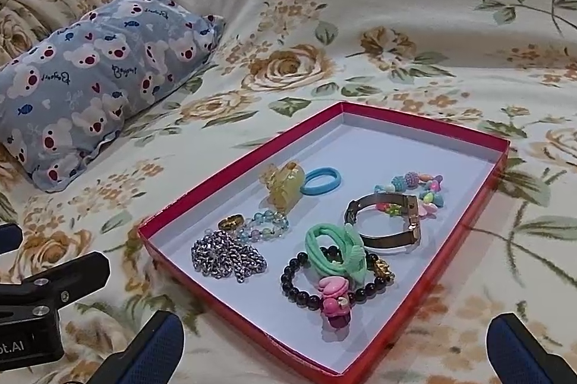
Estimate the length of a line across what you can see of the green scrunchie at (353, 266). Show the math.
True span ~ 4.0 cm
Edge pixels: (306, 254), (365, 254)
Span in pixels = 365 - 306 = 59 px
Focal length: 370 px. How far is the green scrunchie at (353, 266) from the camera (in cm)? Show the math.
Distance from the camera = focal length * true span / span in pixels = 370 * 4.0 / 59 = 25.1 cm
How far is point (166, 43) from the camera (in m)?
0.675
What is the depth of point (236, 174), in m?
0.346
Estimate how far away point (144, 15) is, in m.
0.638
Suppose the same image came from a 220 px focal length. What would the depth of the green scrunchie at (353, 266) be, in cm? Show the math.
Distance from the camera = focal length * true span / span in pixels = 220 * 4.0 / 59 = 14.9 cm
